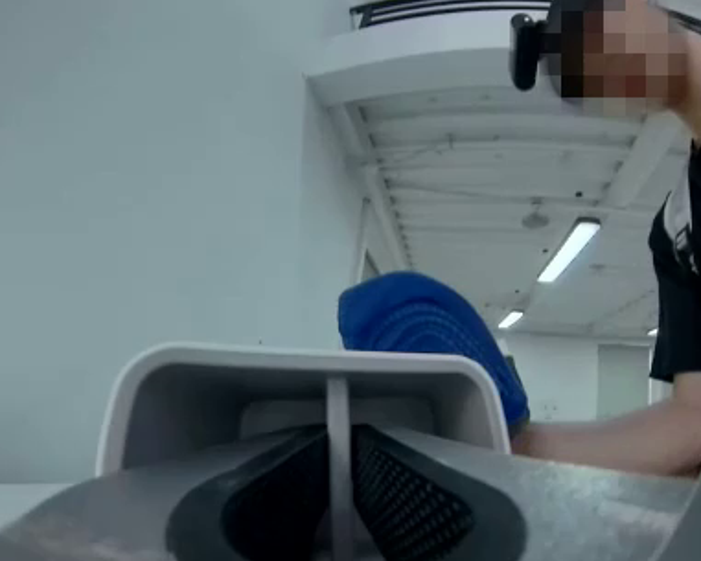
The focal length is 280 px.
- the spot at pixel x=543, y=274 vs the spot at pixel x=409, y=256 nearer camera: The spot at pixel x=543, y=274
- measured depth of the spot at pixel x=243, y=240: 0.90 metres
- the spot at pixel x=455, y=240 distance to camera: 2.79 metres
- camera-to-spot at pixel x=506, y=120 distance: 1.45 metres
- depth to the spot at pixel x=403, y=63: 1.06 metres
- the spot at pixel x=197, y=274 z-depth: 0.73 metres
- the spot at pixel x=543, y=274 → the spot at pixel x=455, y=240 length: 0.93 metres
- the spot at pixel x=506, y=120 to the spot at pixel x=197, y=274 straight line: 1.83 metres
